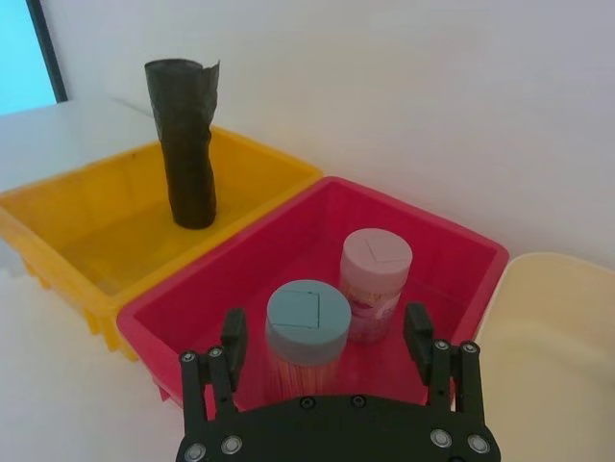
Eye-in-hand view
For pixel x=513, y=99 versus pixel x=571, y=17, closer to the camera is pixel x=571, y=17.
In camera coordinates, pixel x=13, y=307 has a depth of 30.6 cm.
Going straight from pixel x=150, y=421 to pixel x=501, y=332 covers 28.6 cm.
